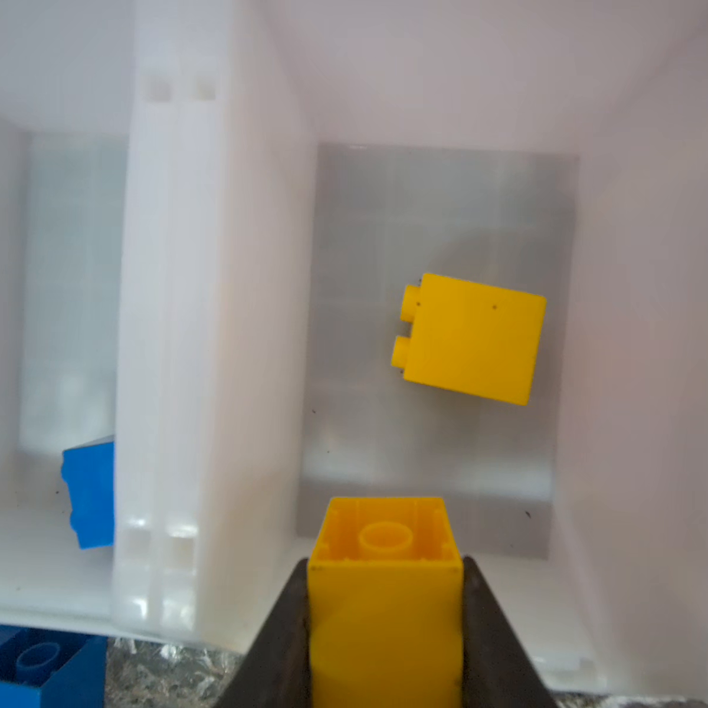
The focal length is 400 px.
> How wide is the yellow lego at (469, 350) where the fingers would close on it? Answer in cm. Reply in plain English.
The width of the yellow lego at (469, 350) is 3.8 centimeters.
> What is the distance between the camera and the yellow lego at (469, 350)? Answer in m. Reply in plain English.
From the lens, the yellow lego at (469, 350) is about 0.121 meters away.
